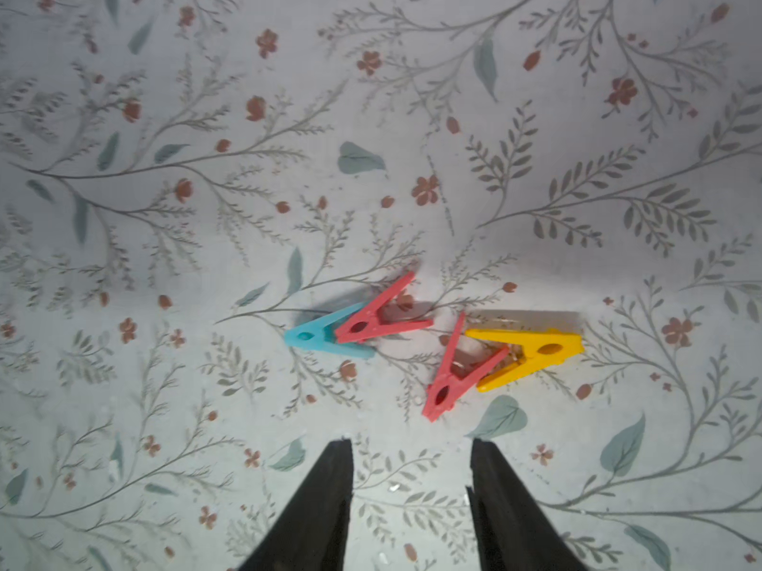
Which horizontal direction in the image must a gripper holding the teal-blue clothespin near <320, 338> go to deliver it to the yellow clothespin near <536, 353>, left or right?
right
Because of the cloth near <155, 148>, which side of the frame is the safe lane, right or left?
right
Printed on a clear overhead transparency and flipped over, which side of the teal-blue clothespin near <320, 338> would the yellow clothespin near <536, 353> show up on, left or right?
left
